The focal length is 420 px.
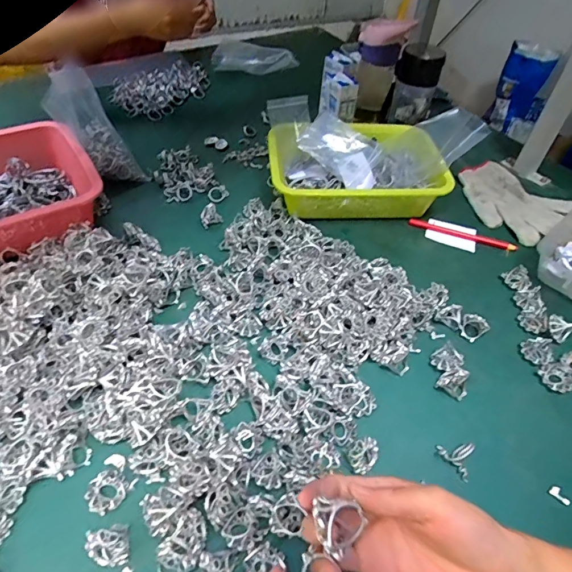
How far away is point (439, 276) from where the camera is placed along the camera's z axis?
61.3 centimetres

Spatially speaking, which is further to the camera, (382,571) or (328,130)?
(328,130)

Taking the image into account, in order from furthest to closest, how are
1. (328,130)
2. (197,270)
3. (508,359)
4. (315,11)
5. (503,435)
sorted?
(315,11)
(328,130)
(197,270)
(508,359)
(503,435)

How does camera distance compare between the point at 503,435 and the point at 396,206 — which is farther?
the point at 396,206

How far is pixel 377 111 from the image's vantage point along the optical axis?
833 mm

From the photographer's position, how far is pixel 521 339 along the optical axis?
20.11 inches

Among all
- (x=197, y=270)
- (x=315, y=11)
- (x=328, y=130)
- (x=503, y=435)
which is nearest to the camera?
(x=503, y=435)

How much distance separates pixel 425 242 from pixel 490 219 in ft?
0.426

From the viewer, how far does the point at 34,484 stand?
375 millimetres

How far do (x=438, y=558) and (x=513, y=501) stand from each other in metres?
0.187

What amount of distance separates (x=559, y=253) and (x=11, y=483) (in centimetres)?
72.1

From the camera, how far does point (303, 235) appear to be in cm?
60.1

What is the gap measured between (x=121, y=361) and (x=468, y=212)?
0.569 meters

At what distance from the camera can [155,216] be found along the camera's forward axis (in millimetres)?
669

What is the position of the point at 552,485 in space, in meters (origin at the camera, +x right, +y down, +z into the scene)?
(0.255, 0.191, 0.398)

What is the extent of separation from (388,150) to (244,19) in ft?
6.382

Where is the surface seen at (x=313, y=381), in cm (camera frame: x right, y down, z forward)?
(2.8, 9.9, 43.4)

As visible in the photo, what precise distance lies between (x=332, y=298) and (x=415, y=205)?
25.5 cm

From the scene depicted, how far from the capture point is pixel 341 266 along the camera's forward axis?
53.7 cm

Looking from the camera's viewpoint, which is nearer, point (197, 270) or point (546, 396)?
point (546, 396)

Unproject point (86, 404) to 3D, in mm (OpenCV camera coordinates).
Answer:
(-203, 121, 423)

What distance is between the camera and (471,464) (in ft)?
1.333

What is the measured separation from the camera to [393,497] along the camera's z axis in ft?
0.803
